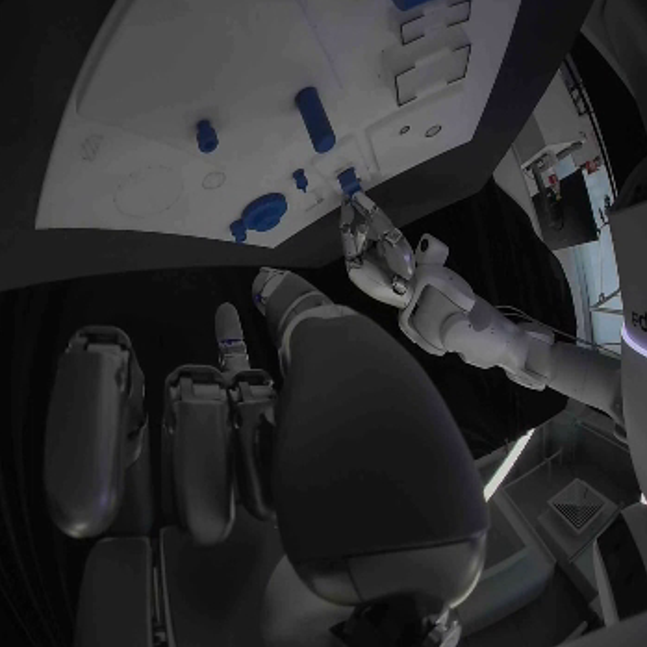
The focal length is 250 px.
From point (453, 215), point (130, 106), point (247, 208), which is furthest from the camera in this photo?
point (453, 215)

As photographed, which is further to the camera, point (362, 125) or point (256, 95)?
point (362, 125)

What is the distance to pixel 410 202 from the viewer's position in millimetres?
583

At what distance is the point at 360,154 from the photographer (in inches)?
11.09

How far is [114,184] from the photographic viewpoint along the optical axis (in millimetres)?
142

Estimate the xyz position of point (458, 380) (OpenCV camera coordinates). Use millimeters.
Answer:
(711, 225, 1193)

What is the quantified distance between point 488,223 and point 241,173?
1.480 meters

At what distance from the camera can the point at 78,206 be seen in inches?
5.17

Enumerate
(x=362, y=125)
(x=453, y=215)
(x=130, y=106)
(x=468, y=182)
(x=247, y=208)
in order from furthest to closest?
(x=453, y=215) > (x=468, y=182) > (x=247, y=208) > (x=362, y=125) > (x=130, y=106)

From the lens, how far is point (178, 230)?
262mm

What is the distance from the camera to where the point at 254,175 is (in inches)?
9.56

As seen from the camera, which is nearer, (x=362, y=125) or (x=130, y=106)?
(x=130, y=106)

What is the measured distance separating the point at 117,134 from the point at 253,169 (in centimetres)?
14.0

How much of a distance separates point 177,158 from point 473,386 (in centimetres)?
141.8

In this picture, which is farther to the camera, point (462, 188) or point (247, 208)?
point (462, 188)

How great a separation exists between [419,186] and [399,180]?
0.097 m

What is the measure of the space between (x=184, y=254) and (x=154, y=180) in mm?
182

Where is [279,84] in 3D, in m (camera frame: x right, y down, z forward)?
(-0.024, -0.126, 0.134)

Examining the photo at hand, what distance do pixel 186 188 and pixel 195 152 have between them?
0.200 ft

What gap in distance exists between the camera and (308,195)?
34.8 cm

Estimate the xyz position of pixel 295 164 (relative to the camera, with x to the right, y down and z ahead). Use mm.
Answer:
(-27, -144, 259)

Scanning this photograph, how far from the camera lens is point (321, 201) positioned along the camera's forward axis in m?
0.365

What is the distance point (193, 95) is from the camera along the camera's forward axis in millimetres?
111
